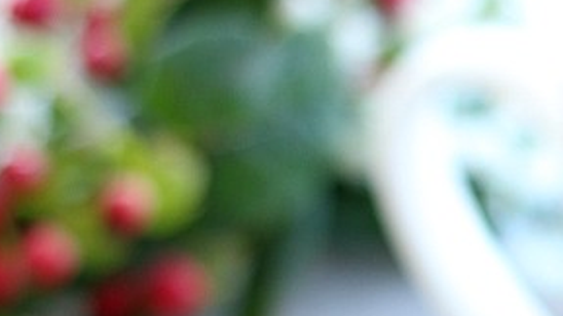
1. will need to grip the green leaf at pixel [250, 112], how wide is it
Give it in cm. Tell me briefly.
Looks like 3.3 centimeters.
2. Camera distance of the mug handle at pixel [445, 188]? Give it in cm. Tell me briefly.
Estimated at 55.2 centimeters.
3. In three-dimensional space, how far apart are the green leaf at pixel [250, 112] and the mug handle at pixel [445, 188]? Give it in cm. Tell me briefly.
About 5.0 centimeters apart.
